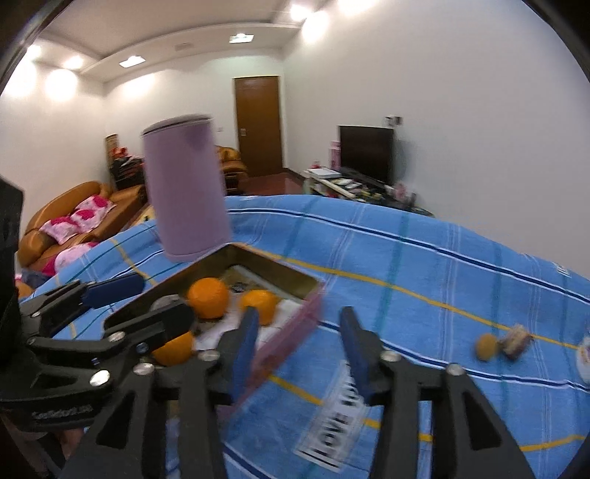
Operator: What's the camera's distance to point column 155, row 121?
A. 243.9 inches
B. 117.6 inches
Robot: B.
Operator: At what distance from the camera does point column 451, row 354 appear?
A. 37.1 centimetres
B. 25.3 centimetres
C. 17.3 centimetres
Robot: C.
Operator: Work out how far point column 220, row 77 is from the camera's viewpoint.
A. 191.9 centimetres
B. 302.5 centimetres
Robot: B.
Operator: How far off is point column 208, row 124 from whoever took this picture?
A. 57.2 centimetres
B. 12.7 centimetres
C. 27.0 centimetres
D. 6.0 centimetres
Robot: C.
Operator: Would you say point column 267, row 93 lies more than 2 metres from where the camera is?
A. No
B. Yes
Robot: B.
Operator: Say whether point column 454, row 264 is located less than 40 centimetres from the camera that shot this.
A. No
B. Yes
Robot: B.
